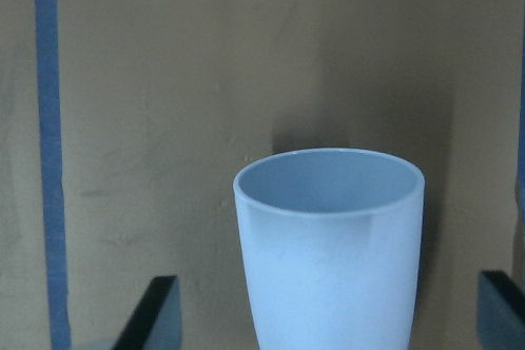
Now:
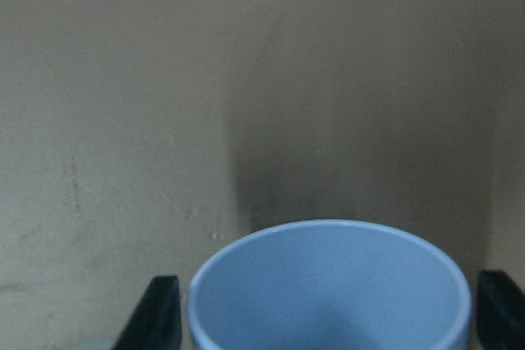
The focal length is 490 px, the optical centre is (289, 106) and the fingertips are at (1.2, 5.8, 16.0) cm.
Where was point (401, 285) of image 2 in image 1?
[379, 194]
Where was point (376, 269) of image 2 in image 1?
[364, 182]
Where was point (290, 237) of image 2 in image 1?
[302, 157]
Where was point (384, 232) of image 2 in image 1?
[369, 154]
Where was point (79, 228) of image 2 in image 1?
[148, 149]
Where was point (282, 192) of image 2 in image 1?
[296, 129]
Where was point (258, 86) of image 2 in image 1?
[280, 49]
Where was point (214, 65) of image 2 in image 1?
[249, 33]
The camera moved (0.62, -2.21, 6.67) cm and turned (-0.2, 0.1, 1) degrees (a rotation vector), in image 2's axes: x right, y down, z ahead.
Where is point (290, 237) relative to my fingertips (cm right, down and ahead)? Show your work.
In image 1: (302, 157)
Lens distortion: small
With the camera's turn undone = (302, 157) rotated by (0.2, -0.1, -1) degrees = (302, 155)
Parallax in y = 155 - 237 = -82 px
Pixels from centre = 155 - 106 = 49 px
Depth = (focal length · move down - pixels from centre · move ahead) / parallax = (490 · (-2.21) - 49 · 6.67) / (-82) = (-1082.9 - 326.83) / (-82) = -1409.73 / (-82) = 17.2 cm
Right of the camera = (x - centre x) · depth / focal length = (290 - 289) · 17.2 / 490 = 0.0 cm
Down from the camera = (y - centre y) · depth / focal length = (237 - 106) · 17.2 / 490 = 4.6 cm
From the fingertips = (right, down, depth) - fingertips = (0.0, 4.6, 17.2) - (1.2, 5.8, 16.0) = (-1.2, -1.2, 1.2) cm
Would closing now pinch that exact spot? maybe
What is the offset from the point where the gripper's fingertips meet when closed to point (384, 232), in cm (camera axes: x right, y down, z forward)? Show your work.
In image 1: (369, 154)
Lens distortion: small
With the camera's turn undone = (369, 154) rotated by (0.2, -0.1, -1) degrees = (369, 151)
Parallax in y = 151 - 232 = -81 px
Pixels from centre = 151 - 106 = 45 px
Depth = (focal length · move down - pixels from centre · move ahead) / parallax = (490 · (-2.21) - 45 · 6.67) / (-81) = (-1082.9 - 300.15) / (-81) = -1383.05 / (-81) = 17.1 cm
Right of the camera = (x - centre x) · depth / focal length = (384 - 289) · 17.1 / 490 = 3.3 cm
Down from the camera = (y - centre y) · depth / focal length = (232 - 106) · 17.1 / 490 = 4.4 cm
From the fingertips = (right, down, depth) - fingertips = (3.3, 4.4, 17.1) - (1.2, 5.8, 16.0) = (2.1, -1.4, 1.1) cm
Would closing now pinch that exact spot? maybe
